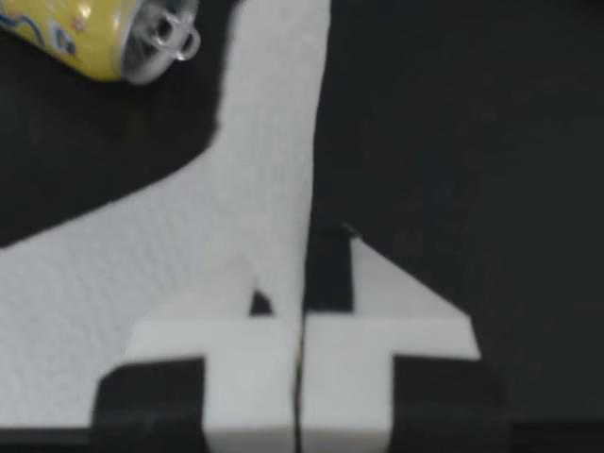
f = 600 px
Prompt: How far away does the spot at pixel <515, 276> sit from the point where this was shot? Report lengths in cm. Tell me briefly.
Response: 25.2 cm from the camera.

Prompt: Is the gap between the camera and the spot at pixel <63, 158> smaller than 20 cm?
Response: no

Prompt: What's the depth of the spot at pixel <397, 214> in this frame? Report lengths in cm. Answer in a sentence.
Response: I'd say 26.0 cm.

